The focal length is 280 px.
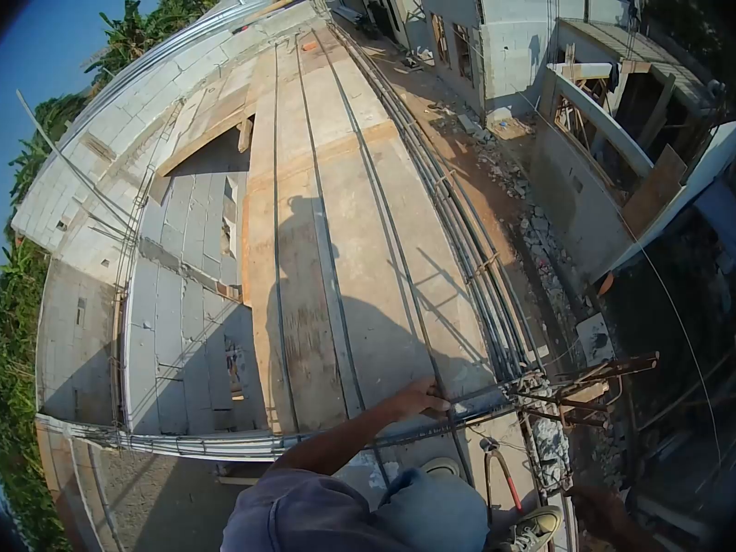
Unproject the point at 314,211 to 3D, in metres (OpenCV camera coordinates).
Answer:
(-0.171, -0.204, 0.877)

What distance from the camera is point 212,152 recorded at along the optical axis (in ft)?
7.190

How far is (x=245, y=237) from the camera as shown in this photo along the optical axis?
0.962 meters

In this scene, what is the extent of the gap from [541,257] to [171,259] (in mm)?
5352

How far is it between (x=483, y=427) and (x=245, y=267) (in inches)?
33.25

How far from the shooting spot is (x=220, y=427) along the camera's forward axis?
4.754 feet

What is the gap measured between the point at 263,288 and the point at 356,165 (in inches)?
19.49

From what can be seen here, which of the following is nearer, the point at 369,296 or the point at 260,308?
the point at 369,296

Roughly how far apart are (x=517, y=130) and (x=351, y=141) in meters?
6.721

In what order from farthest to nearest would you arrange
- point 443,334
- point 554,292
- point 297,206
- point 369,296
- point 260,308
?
point 554,292, point 297,206, point 260,308, point 369,296, point 443,334

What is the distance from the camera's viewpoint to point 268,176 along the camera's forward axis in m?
0.990

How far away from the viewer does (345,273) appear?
0.759 m

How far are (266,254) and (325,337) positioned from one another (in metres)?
0.353

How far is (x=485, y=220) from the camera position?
4.523 m

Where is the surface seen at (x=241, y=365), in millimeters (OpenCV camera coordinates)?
(-1011, 712, 2024)

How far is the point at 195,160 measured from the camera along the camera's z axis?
195.2 cm

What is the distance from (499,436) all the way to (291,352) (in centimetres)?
55.8

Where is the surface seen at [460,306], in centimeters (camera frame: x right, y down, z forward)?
(21.8, 7.0, 64.0)

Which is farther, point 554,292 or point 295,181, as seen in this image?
point 554,292

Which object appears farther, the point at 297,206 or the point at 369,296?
the point at 297,206

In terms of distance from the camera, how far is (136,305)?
1.166m

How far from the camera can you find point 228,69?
6.592 feet

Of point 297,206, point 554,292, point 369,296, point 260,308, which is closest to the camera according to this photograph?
point 369,296
